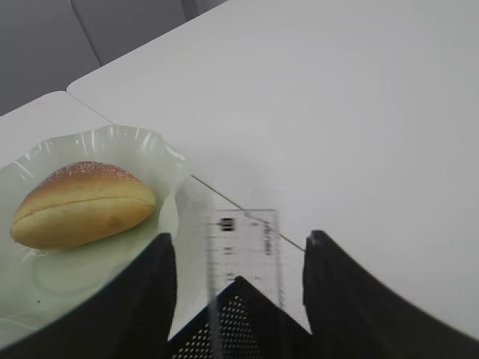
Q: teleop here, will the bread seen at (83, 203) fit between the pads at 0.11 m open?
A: Yes
